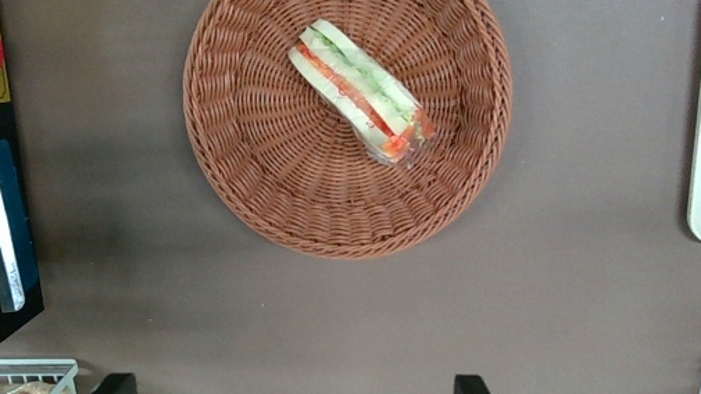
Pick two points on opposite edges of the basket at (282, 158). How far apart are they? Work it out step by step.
Real size ≈ 28.9 cm
Edges: (185, 92), (510, 92)
Size in pixels = 510 − 185 = 325 px
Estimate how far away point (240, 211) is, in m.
0.518
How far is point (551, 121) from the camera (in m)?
0.529
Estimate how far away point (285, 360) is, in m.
0.633
